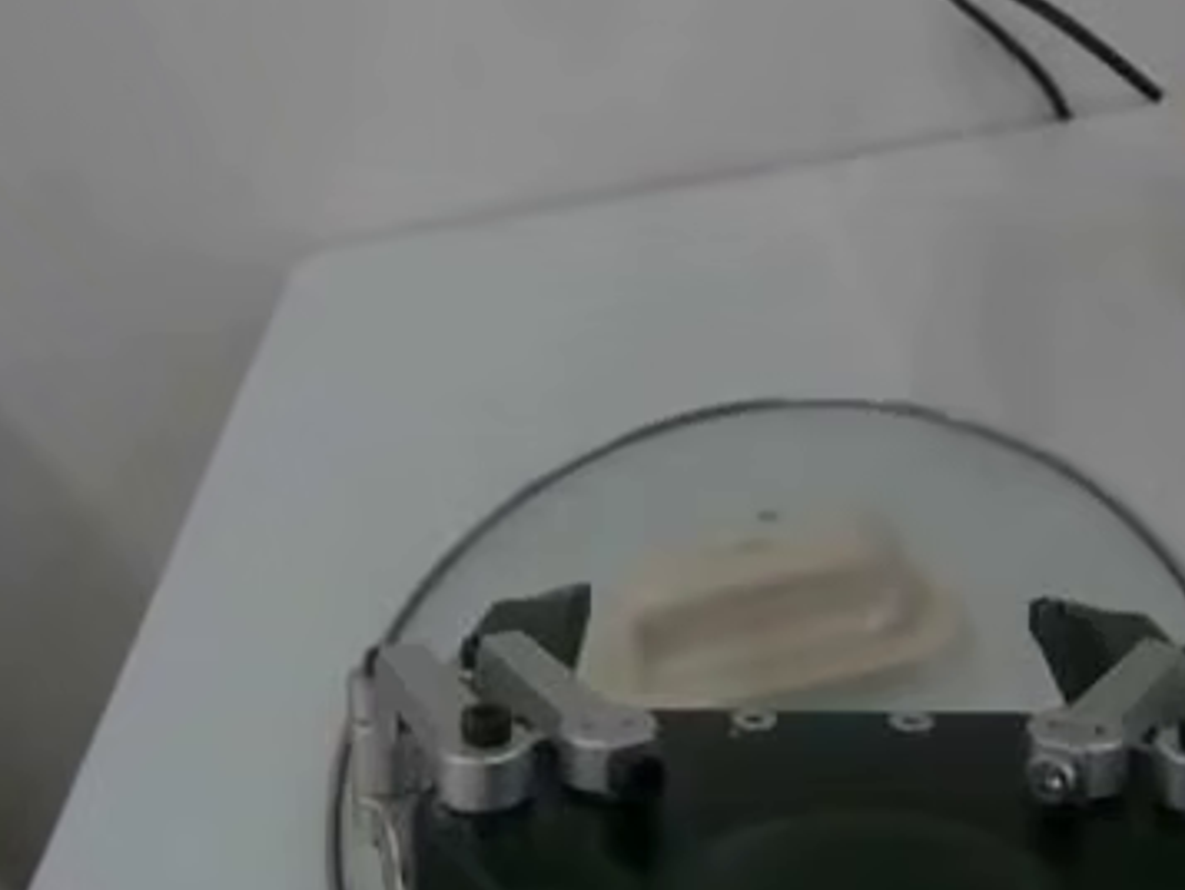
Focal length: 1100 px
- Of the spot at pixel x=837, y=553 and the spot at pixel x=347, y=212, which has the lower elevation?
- It's the spot at pixel x=347, y=212.
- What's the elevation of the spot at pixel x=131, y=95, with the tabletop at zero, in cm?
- Its height is 10.0 cm.
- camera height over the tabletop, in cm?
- The camera is at 30.7 cm.
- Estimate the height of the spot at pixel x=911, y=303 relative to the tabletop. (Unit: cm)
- It's 0.0 cm up.
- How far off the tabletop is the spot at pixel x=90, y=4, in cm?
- It's 14.7 cm up.
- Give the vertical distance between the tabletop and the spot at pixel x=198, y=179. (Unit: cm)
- Its height is 5.0 cm.
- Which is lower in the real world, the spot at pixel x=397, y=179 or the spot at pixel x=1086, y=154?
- It's the spot at pixel x=1086, y=154.
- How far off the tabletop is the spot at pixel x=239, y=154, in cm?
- Its height is 6.0 cm.
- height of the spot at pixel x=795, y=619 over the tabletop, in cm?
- Its height is 4.6 cm.
